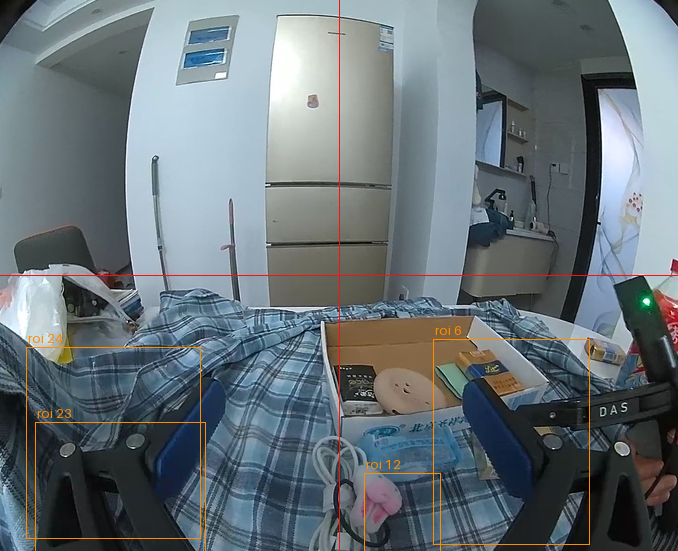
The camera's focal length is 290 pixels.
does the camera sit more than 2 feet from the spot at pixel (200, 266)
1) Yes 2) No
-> 1
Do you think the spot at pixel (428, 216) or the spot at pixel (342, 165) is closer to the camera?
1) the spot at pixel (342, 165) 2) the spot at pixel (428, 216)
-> 1
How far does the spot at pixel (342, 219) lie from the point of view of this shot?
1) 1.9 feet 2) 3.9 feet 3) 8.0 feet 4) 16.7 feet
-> 2
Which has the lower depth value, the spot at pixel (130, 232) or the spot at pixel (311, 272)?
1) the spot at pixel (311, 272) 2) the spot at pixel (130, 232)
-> 1
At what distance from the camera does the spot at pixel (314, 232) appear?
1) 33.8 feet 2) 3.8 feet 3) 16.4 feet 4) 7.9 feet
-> 2
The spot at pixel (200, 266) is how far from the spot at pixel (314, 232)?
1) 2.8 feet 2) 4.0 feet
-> 1
